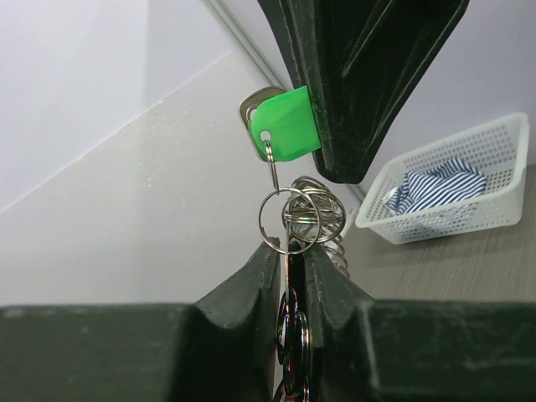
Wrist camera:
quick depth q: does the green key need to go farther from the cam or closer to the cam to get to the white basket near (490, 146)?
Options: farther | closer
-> farther
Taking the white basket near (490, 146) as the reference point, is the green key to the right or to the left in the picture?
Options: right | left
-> left
